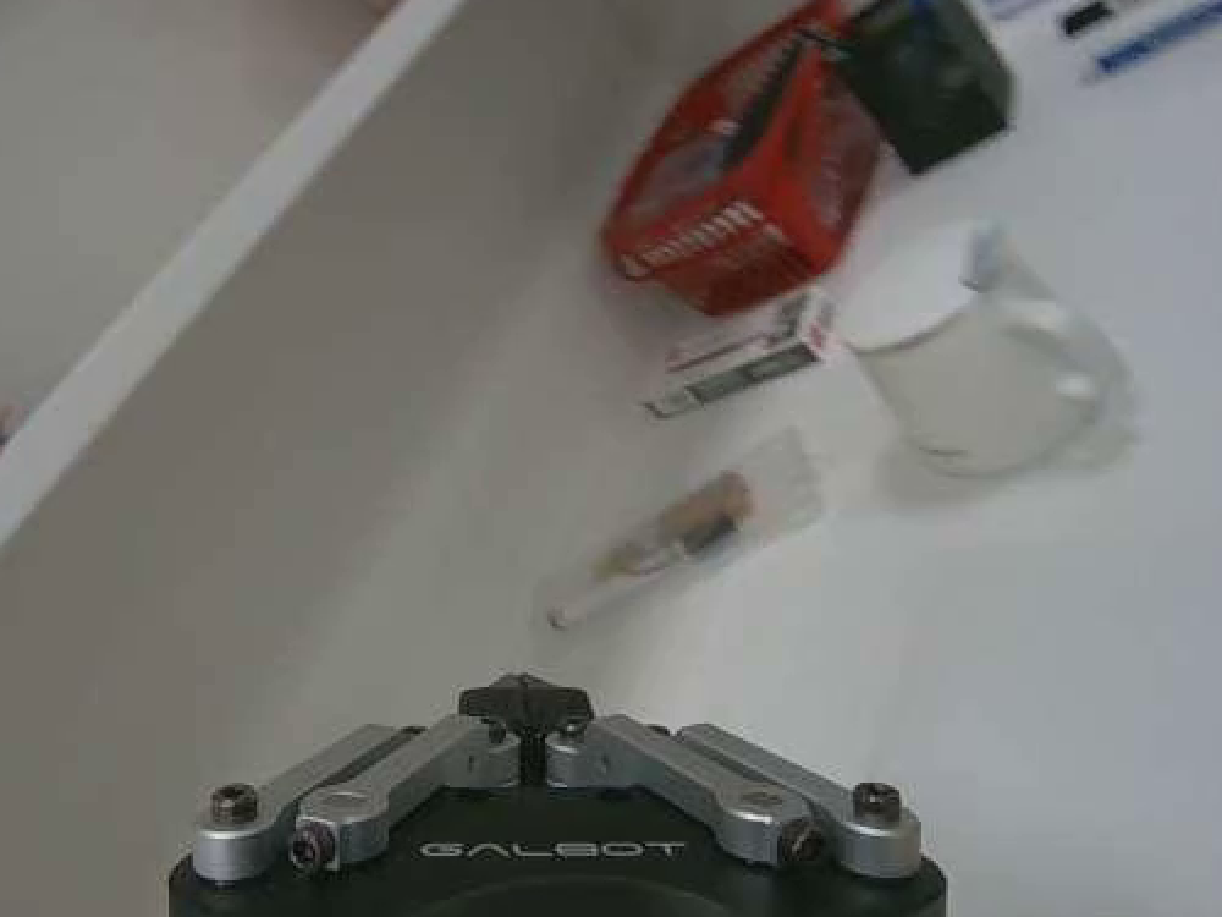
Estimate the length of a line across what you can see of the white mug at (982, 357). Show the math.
Real span ≈ 11.7 cm
Edges: (903, 251), (1052, 450)
Apparent span = √((1052 − 903)² + (450 − 251)²) = 249 px
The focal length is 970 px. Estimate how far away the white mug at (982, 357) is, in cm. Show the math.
Distance from the camera = focal length × real span / apparent span = 970 × 11.7 / 249 = 45.6 cm
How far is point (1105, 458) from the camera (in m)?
0.426
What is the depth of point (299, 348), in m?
0.628
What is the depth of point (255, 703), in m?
0.572
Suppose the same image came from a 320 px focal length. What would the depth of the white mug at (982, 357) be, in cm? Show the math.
Distance from the camera = focal length × real span / apparent span = 320 × 11.7 / 249 = 15.0 cm
